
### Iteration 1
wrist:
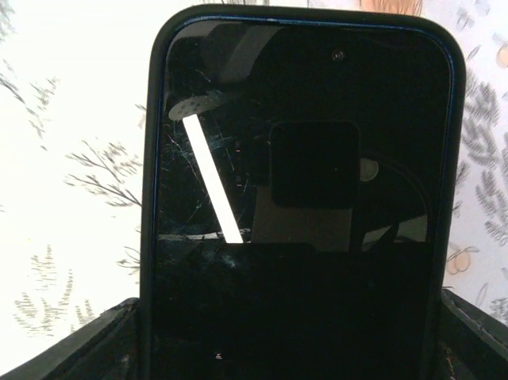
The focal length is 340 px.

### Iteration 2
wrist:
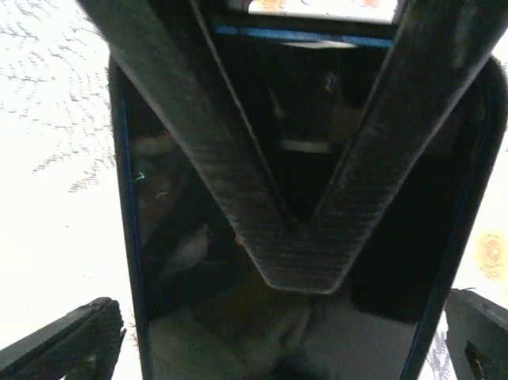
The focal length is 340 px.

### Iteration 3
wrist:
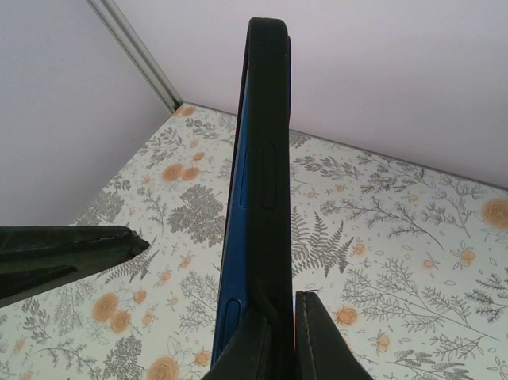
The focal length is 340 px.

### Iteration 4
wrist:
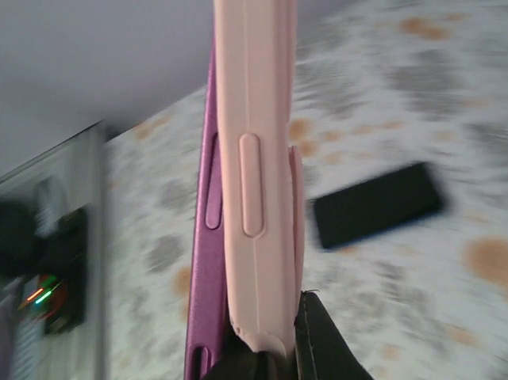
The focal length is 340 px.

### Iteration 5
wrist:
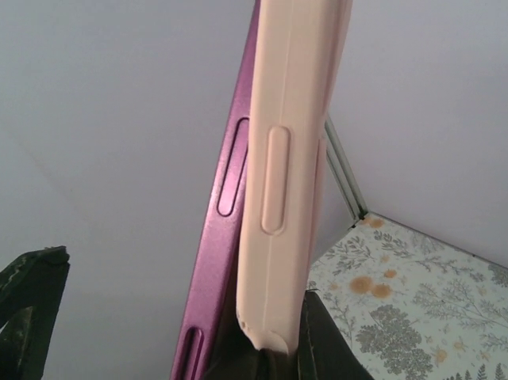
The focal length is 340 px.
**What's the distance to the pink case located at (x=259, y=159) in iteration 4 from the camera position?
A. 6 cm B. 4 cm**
A

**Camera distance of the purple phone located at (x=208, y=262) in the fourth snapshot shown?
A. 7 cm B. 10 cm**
A

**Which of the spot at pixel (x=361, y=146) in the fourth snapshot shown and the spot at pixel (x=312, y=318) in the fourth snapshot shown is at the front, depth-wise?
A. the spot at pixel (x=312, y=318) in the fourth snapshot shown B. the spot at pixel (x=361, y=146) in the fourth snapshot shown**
A

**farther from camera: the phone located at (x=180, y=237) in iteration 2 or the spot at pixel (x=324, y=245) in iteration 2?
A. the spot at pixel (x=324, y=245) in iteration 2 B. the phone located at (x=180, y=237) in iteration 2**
B

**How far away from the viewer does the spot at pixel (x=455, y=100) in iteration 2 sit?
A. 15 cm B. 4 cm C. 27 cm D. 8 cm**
B

